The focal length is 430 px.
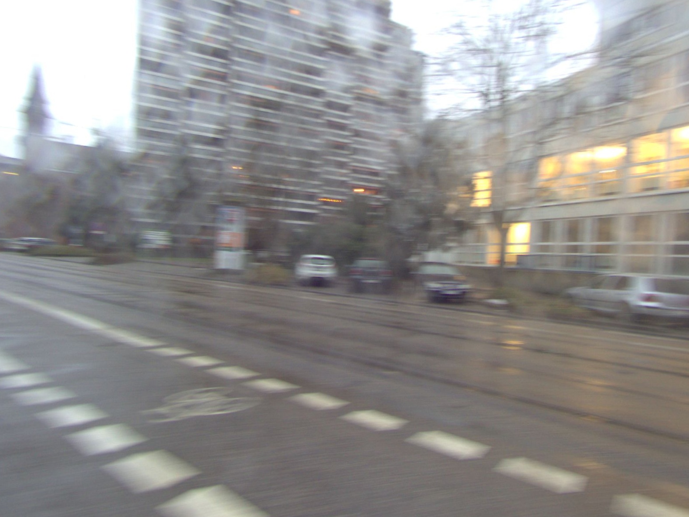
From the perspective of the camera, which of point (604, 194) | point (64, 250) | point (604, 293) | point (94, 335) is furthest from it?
point (64, 250)

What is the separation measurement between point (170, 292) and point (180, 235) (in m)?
42.1

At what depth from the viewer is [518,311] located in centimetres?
1273

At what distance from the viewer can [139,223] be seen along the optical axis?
182 ft

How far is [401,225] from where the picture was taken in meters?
22.6

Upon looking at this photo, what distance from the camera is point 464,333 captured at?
8.29 meters

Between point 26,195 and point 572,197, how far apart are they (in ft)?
192

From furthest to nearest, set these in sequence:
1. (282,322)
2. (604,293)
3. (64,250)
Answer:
(64,250), (604,293), (282,322)

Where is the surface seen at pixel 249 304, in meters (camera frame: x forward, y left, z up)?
(10.86, 2.40, -1.11)

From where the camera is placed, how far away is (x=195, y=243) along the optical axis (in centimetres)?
5048

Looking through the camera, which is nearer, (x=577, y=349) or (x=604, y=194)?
(x=577, y=349)

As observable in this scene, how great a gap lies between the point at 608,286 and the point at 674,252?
9.35m

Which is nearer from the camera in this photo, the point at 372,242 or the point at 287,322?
the point at 287,322

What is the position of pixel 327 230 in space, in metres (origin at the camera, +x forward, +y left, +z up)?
(29.98, 1.21, 1.86)

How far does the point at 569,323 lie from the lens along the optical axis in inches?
440

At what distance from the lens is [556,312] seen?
12.2 meters

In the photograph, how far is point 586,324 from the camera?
1100cm

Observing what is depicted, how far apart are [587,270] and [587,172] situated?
509cm

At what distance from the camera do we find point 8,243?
4975 cm

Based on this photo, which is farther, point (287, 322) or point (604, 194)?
point (604, 194)

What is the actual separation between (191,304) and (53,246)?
39717 mm

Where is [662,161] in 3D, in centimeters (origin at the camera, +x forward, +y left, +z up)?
(1995, -1476, 432)

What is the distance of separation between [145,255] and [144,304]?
3521 centimetres
